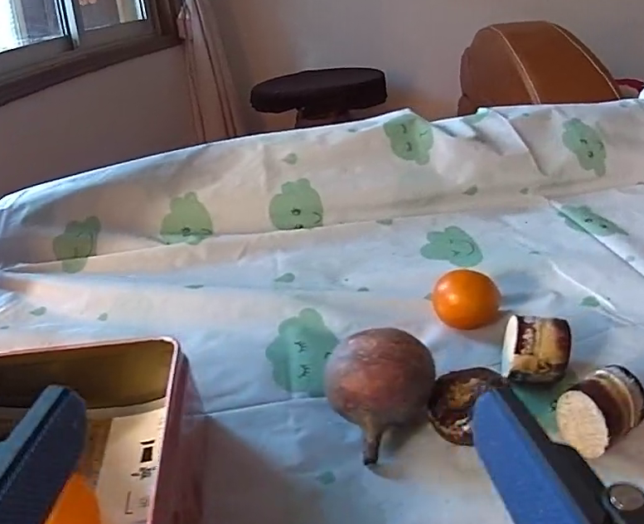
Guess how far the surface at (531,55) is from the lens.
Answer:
126.5 centimeters
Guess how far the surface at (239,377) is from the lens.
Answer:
26.3 centimeters
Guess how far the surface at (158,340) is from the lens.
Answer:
22.3 centimeters
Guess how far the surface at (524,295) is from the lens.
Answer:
29.9 centimeters
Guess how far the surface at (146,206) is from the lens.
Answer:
41.1 centimeters
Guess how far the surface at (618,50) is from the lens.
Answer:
209.3 centimeters
